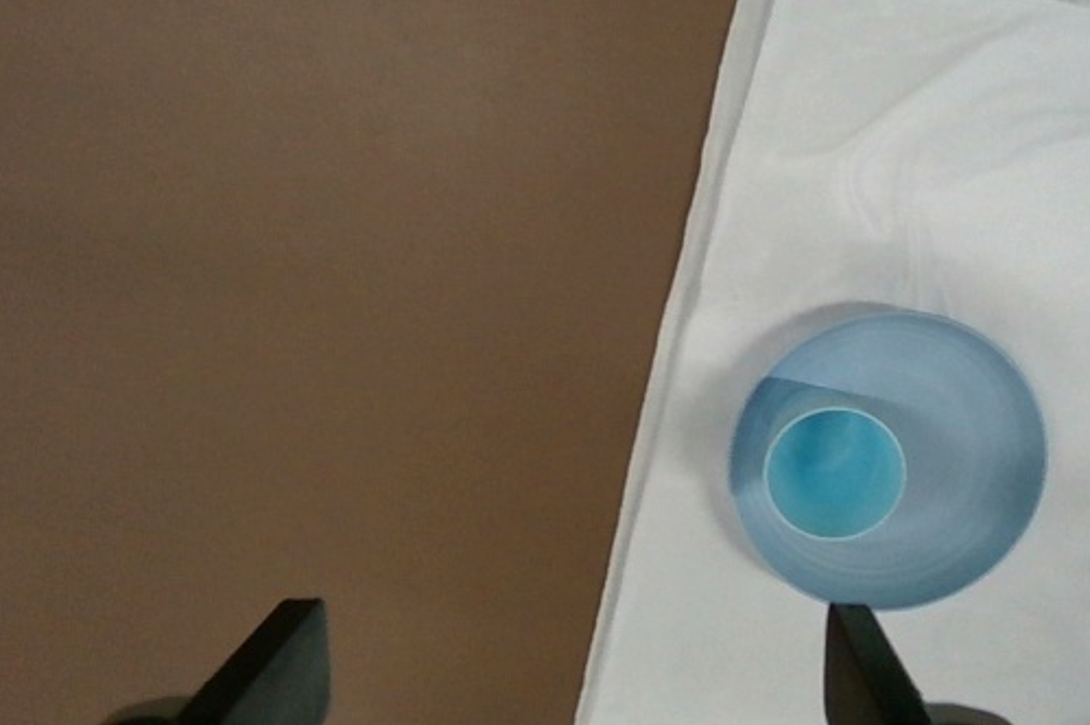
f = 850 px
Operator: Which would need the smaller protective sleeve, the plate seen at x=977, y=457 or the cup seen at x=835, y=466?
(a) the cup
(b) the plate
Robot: a
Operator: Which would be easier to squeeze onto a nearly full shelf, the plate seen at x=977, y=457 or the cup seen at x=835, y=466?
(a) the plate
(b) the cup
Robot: b
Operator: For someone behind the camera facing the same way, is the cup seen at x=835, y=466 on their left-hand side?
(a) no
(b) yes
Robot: a
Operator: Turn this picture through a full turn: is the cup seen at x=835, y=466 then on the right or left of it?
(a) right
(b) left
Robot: a
